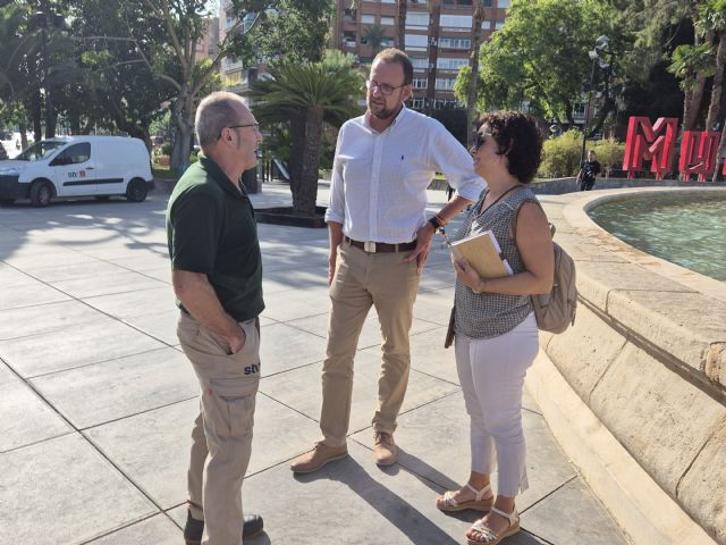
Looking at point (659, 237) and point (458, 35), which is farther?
point (458, 35)

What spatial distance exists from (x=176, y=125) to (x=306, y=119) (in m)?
18.9

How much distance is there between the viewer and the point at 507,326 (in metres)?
2.43

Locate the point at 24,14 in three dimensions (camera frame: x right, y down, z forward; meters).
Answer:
(-13.50, -10.29, 24.14)

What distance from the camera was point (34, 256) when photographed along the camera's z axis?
28.5 feet

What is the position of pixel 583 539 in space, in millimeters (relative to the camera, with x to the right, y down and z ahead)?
(934, 1131, 2564)

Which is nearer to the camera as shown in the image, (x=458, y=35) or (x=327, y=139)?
(x=327, y=139)

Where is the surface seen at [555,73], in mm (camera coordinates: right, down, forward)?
(12801, -13254, 40312)

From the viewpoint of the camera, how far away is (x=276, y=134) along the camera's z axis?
15.1 metres

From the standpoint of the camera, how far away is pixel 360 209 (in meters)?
3.08

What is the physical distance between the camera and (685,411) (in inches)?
95.4

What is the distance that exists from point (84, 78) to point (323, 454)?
84.8 ft

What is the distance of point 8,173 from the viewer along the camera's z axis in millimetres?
14859

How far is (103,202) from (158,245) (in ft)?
26.7

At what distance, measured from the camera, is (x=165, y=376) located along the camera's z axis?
4254mm

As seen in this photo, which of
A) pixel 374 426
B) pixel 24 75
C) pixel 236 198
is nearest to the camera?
pixel 236 198

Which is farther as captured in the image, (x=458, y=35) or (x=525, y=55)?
(x=458, y=35)

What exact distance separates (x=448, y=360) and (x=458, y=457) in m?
1.54

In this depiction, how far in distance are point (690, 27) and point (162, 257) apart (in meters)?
33.8

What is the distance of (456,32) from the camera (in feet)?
237

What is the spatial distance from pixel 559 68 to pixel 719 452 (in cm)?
4189

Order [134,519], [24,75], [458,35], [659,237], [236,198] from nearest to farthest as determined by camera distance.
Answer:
1. [236,198]
2. [134,519]
3. [659,237]
4. [24,75]
5. [458,35]

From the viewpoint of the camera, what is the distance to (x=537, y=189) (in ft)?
82.8
